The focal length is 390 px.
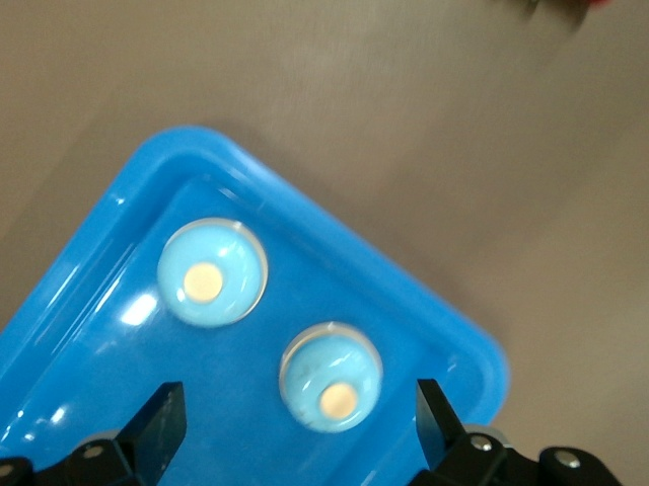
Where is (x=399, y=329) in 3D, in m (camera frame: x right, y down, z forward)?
(0.049, 0.057, 0.264)

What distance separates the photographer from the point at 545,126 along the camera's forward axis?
0.864ft

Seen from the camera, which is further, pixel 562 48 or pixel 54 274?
pixel 562 48

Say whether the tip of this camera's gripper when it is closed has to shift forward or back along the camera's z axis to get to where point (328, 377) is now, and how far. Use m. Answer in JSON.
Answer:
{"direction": "forward", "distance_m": 0.059}

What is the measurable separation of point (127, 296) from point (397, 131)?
0.653 feet

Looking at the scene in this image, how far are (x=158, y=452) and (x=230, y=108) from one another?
7.46 inches

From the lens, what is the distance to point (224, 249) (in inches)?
8.29

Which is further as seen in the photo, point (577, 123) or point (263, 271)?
point (577, 123)

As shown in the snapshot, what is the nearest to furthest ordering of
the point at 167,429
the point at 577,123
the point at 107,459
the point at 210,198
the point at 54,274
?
the point at 107,459
the point at 167,429
the point at 54,274
the point at 210,198
the point at 577,123

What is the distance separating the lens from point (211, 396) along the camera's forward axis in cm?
25.6

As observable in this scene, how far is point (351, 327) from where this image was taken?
257 mm

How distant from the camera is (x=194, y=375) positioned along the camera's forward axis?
9.95 inches

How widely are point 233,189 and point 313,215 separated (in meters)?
0.051

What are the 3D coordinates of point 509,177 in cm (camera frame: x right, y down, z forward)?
(12.4, -4.5, 26.5)

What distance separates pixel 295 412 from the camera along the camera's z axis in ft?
0.769

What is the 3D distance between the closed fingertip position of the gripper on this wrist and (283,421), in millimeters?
118

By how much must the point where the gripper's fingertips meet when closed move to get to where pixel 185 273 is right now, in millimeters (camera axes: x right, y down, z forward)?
(-63, -44, 41)

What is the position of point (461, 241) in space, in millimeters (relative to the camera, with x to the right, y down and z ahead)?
(92, -2, 266)

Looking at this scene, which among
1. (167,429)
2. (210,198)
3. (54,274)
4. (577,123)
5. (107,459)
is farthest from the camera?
(577,123)

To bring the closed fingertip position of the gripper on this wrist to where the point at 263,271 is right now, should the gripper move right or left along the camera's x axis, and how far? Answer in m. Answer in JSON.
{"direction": "left", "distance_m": 0.027}

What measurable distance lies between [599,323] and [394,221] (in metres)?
0.173

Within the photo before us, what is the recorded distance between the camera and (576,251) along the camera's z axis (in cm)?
27.6

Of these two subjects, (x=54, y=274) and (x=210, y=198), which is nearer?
(x=54, y=274)

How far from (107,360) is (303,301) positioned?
0.420 ft

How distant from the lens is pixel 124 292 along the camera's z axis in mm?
240

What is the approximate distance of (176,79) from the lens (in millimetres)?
235

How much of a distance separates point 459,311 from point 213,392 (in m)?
0.174
